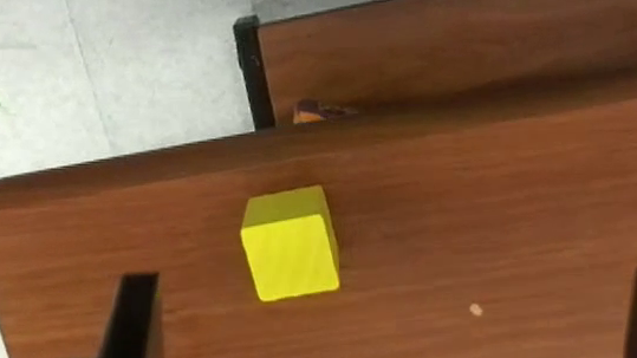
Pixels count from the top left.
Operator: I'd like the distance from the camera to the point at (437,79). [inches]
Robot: 39.7 in
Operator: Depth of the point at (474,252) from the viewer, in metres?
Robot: 0.329 m
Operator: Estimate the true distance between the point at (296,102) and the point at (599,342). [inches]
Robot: 28.0 in
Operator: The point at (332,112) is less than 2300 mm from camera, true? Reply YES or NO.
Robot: YES
